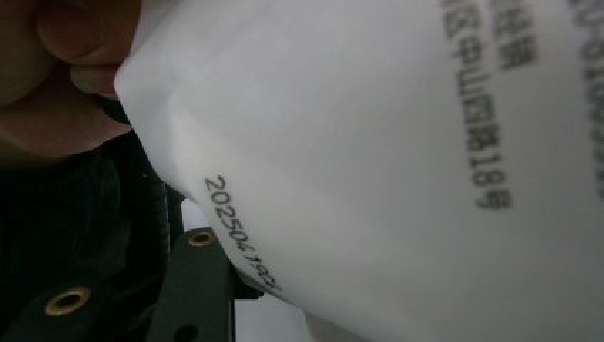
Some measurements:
The spot at column 67, row 44 is more remote from the camera than the spot at column 406, row 124 by 0.04m.
The spot at column 188, row 265 sits 0.08m from the camera.
Between the spot at column 218, row 295 and the spot at column 23, row 57, the one closer to the camera is the spot at column 218, row 295.
The spot at column 191, row 327 is at a depth of 0.06m.
The spot at column 87, row 59 has a depth from the camera of 0.10m.
